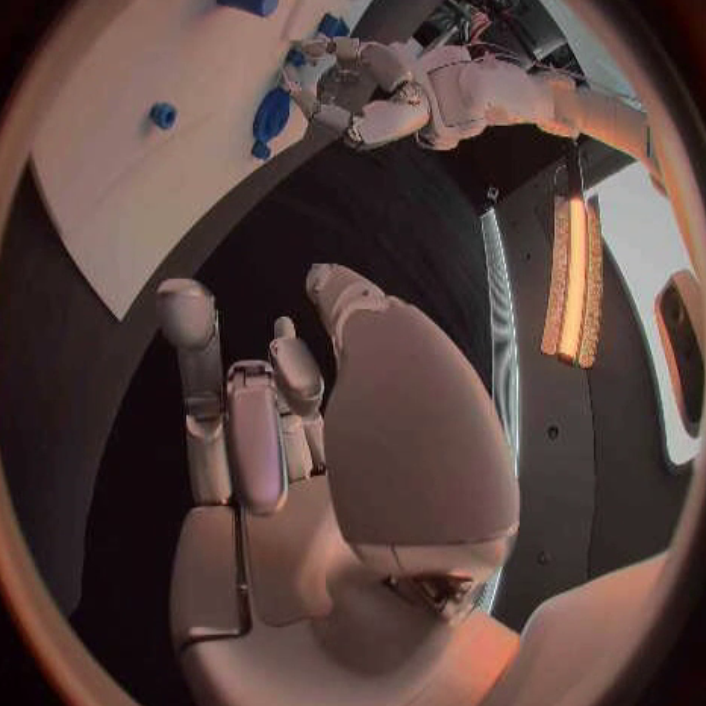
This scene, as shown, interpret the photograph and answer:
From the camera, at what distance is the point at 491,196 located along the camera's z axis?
2316 millimetres

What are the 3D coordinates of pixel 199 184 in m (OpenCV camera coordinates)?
(-0.160, -0.143, 0.148)

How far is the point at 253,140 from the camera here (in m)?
0.18

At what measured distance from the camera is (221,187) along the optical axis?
19.1 cm

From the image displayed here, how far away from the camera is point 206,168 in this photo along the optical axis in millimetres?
145

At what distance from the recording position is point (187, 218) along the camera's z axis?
162mm

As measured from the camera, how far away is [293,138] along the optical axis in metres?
0.28

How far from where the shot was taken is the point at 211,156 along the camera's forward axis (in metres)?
0.14

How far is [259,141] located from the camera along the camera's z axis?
188 mm

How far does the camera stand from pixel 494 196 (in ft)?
7.49
